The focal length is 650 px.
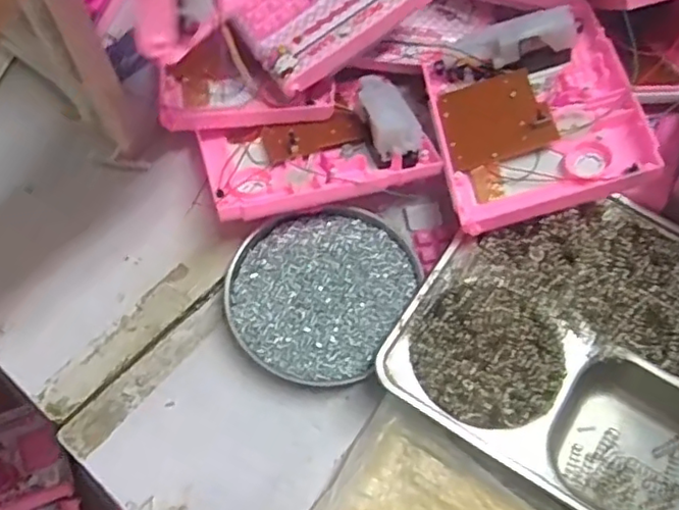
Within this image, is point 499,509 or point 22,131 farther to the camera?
point 22,131

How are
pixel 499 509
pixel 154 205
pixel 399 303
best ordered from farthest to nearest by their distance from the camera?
pixel 154 205, pixel 399 303, pixel 499 509

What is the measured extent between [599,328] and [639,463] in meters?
0.09

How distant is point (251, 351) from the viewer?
0.43 m

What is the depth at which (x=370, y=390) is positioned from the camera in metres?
0.45

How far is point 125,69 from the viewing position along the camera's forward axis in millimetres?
538

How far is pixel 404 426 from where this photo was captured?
404mm

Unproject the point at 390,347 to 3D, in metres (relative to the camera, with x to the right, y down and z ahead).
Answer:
(0.033, 0.059, 0.406)

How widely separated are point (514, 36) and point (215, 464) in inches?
14.20

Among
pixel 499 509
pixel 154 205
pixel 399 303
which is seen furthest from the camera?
pixel 154 205

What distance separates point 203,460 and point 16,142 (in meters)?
0.29

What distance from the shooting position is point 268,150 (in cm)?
50.1

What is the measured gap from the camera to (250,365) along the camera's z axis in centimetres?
45.3

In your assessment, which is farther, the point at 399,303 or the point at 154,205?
the point at 154,205

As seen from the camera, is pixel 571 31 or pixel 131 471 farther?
pixel 571 31

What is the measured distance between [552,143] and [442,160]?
0.08 meters

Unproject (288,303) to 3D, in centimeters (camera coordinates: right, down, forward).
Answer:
(-3.5, 3.4, 44.7)

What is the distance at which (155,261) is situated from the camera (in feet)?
1.58

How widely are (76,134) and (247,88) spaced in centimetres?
14.1

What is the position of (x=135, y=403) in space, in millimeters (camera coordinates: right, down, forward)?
(-137, 100, 439)

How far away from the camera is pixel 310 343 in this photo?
438 millimetres

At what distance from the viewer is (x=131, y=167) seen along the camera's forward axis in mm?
524

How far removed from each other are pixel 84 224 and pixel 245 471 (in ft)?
0.76
